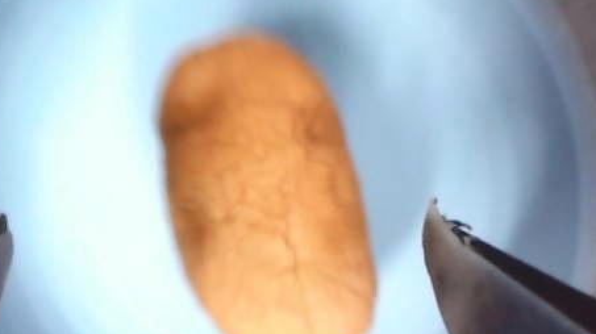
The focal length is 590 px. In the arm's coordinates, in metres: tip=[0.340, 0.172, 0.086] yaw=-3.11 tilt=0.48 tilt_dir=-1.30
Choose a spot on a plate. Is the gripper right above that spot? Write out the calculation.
Plate: pixel (55, 104)
Spot straight below the gripper: (230, 223)
Gap right in the picture ≈ -0.068 m
Gap up in the picture ≈ 0.037 m
Picture right, in the arm's axes = (cos(yaw), sin(yaw)) = (cos(-3.11), sin(-3.11)) = (-1.000, -0.032)
Picture up, in the arm's axes = (-sin(yaw), cos(yaw)) = (0.032, -1.000)
Move = gap right · picture right + gap up · picture up = -0.068 · (-1.000, -0.032) + 0.037 · (0.032, -1.000) = (0.069, -0.035) m
Target = tip + move = (0.340, 0.172) + (0.069, -0.035) = (0.409, 0.137) m
Distance to move = √(0.069² + (-0.035)²) = 0.077 m
Lined up (within 0.02 m)? 0.077 ≥ 0.02, so no
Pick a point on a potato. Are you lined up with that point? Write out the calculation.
Potato: pixel (266, 192)
Spot straight below the gripper: (230, 223)
Gap right in the picture ≈ 0.009 m
Gap up in the picture ≈ 0.008 m
Picture right, in the arm's axes = (cos(yaw), sin(yaw)) = (cos(-3.11), sin(-3.11)) = (-1.000, -0.032)
Picture up, in the arm's axes = (-sin(yaw), cos(yaw)) = (0.032, -1.000)
Move = gap right · picture right + gap up · picture up = 0.009 · (-1.000, -0.032) + 0.008 · (0.032, -1.000) = (-0.009, -0.008) m
Target = tip + move = (0.340, 0.172) + (-0.009, -0.008) = (0.331, 0.164) m
Distance to move = √((-0.009)² + (-0.008)²) = 0.012 m
Lined up (within 0.02 m)? 0.012 < 0.02, so yes
